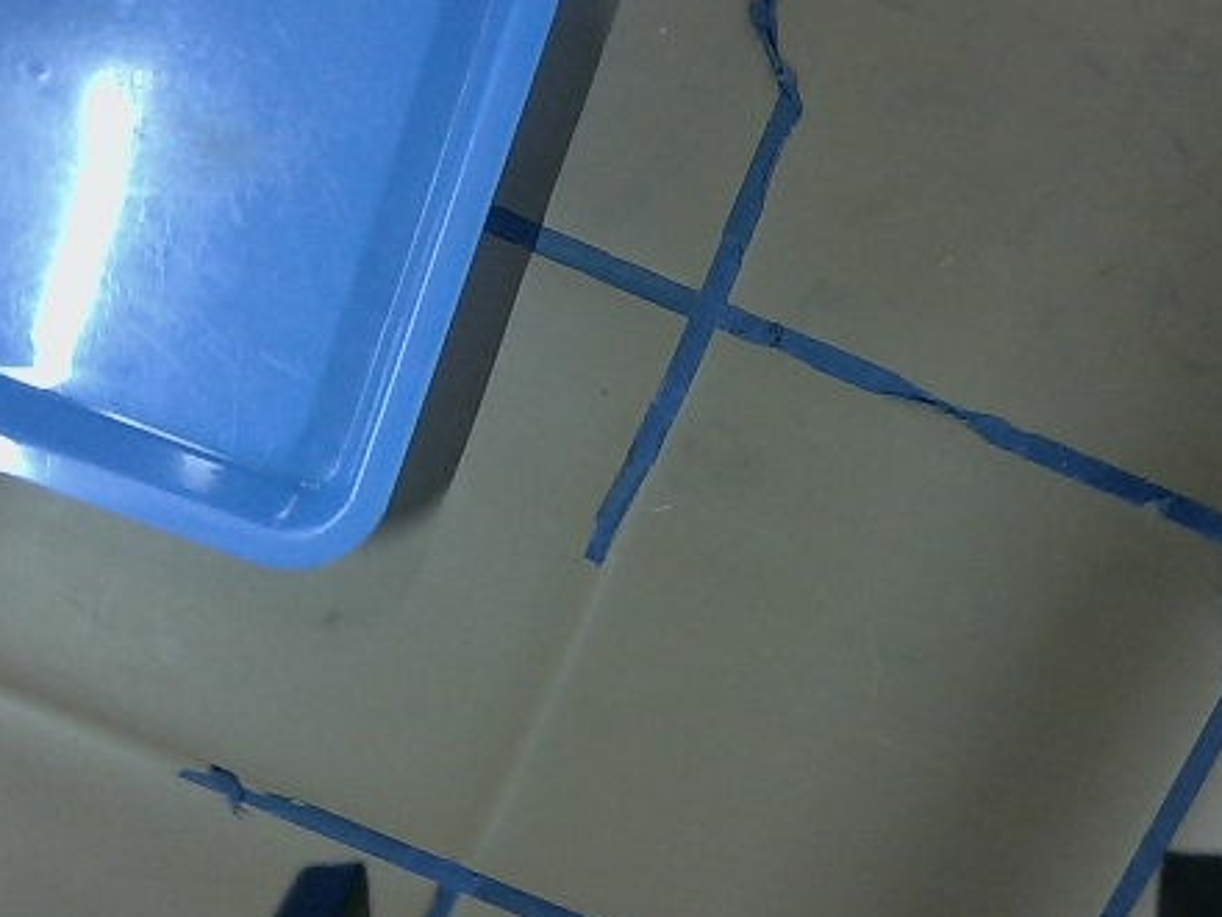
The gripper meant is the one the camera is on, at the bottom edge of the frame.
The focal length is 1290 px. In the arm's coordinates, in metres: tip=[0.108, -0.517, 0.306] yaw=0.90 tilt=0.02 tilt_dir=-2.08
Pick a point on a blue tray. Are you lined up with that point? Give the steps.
Blue tray: pixel (151, 45)
Where the gripper would land: (712, 483)
Error right in the image ≈ -0.193 m
Error up in the image ≈ 0.157 m
Image right, in the arm's axes = (cos(yaw), sin(yaw)) = (cos(0.90), sin(0.90)) = (0.622, 0.783)
Image up, in the arm's axes = (-sin(yaw), cos(yaw)) = (-0.783, 0.622)
Move = error right × image right + error up × image up = -0.193 × (0.622, 0.783) + 0.157 × (-0.783, 0.622) = (-0.243, -0.053) m
Goal = tip + move = (0.108, -0.517) + (-0.243, -0.053) = (-0.135, -0.570) m
Distance to move = √((-0.243)² + (-0.053)²) = 0.249 m
Lined up (within 0.02 m)? 0.249 ≥ 0.02, so no
